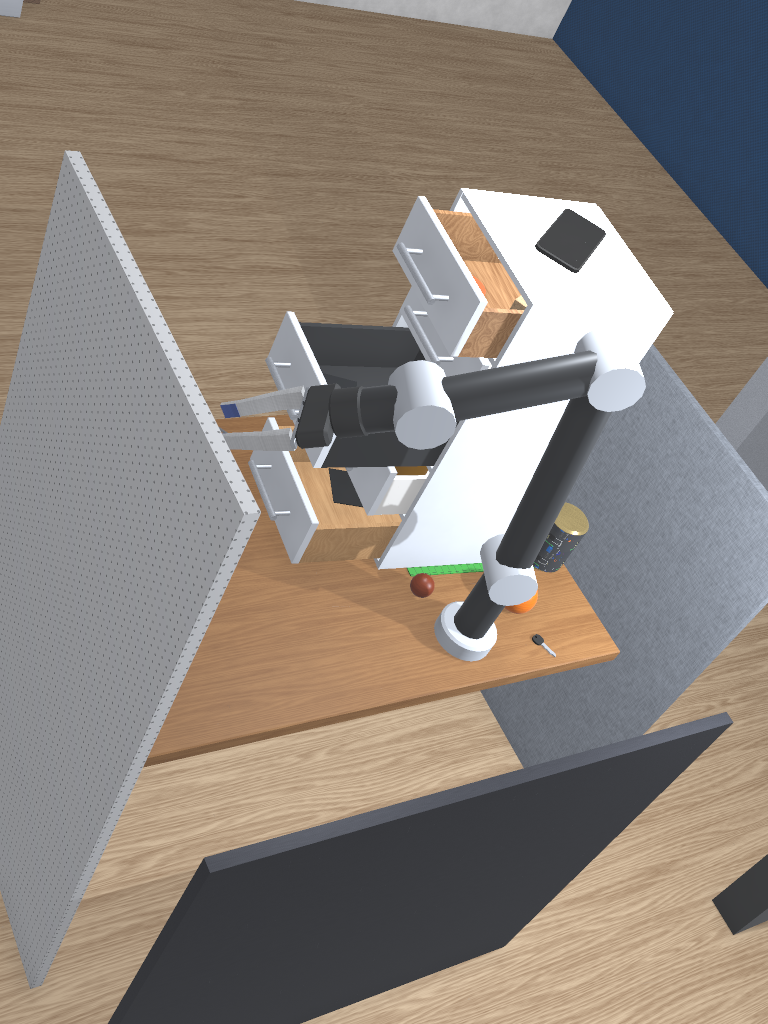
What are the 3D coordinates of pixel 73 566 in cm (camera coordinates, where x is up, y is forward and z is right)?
(-7.5, 173.2, -42.7)

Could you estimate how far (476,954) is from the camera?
2448mm

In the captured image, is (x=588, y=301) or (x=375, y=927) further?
(x=375, y=927)

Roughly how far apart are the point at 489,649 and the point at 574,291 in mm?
585

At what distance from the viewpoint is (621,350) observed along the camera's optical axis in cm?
158.3

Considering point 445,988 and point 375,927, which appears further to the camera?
point 445,988

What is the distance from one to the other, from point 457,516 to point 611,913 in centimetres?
112.5

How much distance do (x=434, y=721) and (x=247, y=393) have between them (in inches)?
41.14

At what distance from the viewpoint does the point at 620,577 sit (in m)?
2.515

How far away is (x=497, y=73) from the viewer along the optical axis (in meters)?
5.278

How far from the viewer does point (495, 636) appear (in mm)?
1994

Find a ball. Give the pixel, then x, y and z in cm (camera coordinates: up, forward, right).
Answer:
(422,585), at (-11.7, 201.0, 6.1)

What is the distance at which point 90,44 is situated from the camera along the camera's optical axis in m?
4.207

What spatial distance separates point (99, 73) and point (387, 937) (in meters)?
3.102

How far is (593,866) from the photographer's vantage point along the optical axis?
2722 mm

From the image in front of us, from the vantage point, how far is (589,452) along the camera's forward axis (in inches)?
66.61

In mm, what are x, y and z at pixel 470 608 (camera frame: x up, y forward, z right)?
(-149, 1939, 133)

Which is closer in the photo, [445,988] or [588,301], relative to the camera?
[588,301]
